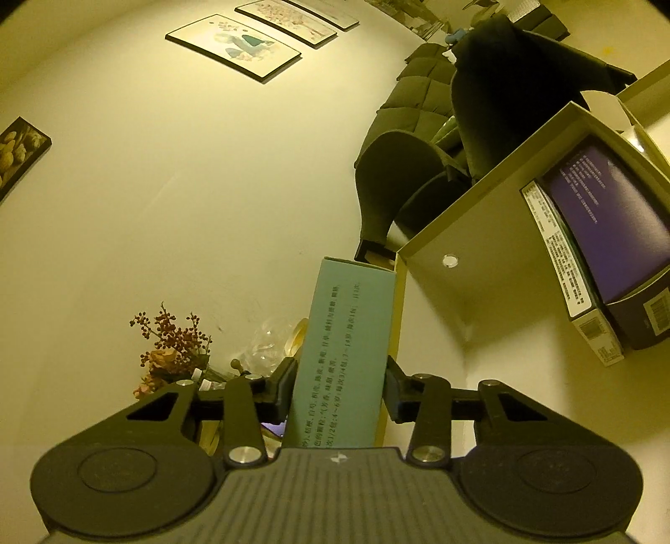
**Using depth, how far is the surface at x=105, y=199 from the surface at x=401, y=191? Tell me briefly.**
Roughly 44.7 inches.

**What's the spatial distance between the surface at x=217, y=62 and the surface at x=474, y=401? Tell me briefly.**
Looks like 71.6 inches.

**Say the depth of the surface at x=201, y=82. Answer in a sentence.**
I'd say 45.3 inches.

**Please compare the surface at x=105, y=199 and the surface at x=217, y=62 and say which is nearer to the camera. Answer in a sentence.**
The nearer one is the surface at x=105, y=199.

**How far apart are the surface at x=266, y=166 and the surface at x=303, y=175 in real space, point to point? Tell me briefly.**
About 6.6 inches apart.

